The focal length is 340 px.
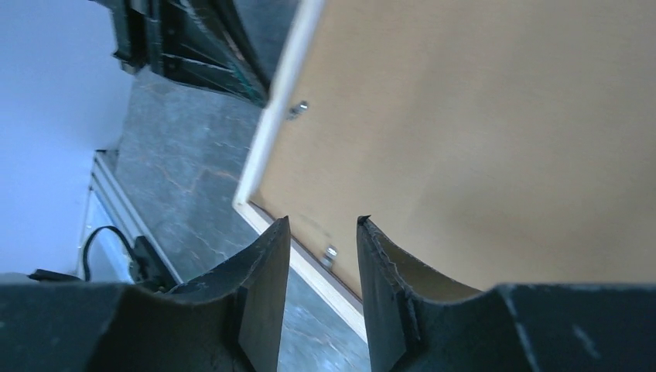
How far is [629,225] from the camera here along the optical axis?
0.15 metres

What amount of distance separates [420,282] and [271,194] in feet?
0.75

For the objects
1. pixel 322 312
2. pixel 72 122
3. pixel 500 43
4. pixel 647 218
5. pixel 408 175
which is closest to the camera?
pixel 647 218

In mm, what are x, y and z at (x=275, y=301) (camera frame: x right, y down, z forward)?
(-16, 35, 103)

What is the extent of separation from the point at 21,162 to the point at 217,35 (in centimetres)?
49.4

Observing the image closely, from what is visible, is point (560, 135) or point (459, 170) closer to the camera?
point (560, 135)

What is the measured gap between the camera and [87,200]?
0.61 meters

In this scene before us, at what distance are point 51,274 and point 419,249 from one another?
1.235ft

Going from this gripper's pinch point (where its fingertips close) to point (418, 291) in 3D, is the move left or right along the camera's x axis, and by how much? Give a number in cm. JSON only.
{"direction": "right", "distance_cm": 2.1}

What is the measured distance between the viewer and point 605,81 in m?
0.15

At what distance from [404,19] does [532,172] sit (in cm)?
12.1

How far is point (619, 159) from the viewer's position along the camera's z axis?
0.496ft

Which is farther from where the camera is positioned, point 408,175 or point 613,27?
point 408,175

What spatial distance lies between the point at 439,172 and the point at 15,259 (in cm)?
73.2

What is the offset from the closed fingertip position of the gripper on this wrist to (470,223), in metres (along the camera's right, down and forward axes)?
(0.085, 0.004, 0.044)

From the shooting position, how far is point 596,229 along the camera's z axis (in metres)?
0.16

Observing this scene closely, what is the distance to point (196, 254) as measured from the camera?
0.38 meters

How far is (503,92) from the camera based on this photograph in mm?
179

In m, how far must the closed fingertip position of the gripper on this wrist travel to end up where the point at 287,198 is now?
0.14

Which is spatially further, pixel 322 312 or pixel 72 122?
pixel 72 122

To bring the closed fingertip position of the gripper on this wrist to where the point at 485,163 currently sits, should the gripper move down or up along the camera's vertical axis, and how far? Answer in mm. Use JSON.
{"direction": "up", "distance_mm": 30}

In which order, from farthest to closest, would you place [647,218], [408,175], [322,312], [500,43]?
[322,312] > [408,175] > [500,43] > [647,218]

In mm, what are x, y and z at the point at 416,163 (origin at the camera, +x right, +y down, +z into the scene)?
(57, -15, 212)

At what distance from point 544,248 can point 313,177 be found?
159 mm

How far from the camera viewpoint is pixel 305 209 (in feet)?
0.89

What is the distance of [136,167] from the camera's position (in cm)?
47.6

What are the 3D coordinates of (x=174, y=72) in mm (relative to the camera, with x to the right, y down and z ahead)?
(-114, -86, 249)
